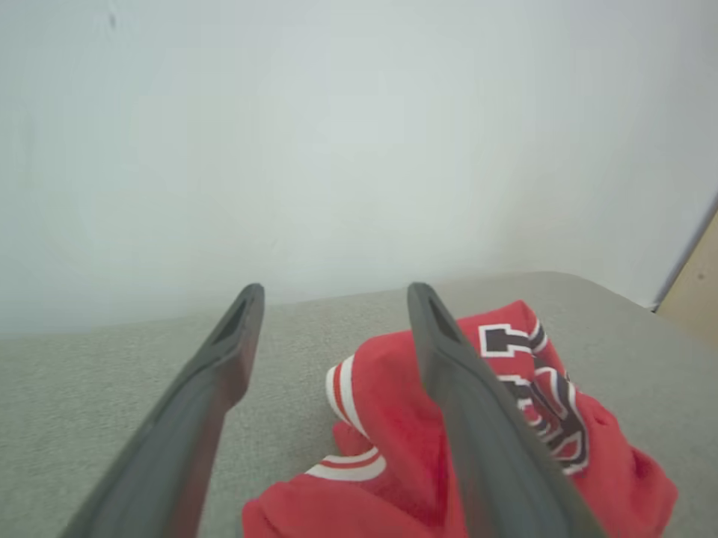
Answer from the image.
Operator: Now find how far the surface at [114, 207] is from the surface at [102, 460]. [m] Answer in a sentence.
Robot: A straight line from the surface at [102, 460] to the surface at [114, 207] would be 0.301 m long.
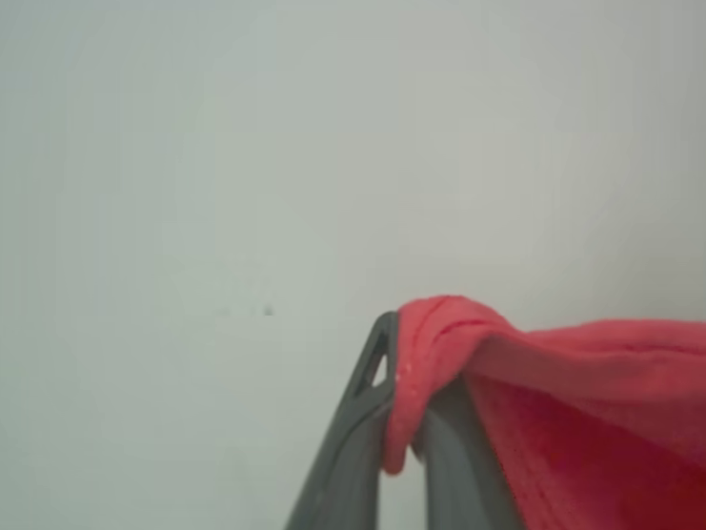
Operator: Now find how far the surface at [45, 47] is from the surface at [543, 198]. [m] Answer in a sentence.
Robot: A straight line from the surface at [543, 198] to the surface at [45, 47] would be 0.397 m long.
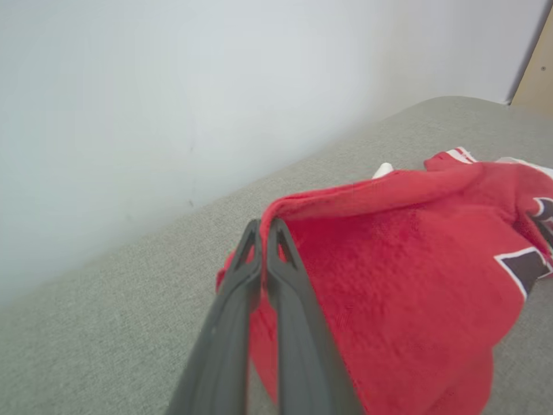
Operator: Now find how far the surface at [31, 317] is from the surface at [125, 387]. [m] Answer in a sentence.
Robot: A straight line from the surface at [125, 387] to the surface at [31, 317] would be 0.111 m long.
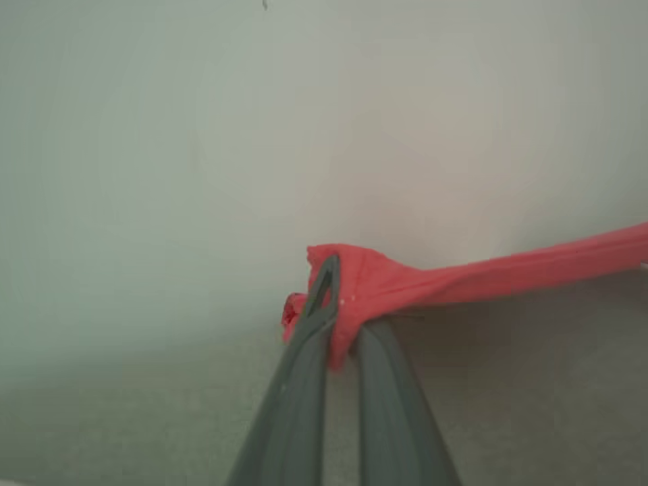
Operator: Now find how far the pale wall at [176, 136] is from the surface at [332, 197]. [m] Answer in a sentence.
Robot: A straight line from the surface at [332, 197] to the pale wall at [176, 136] would be 0.167 m long.
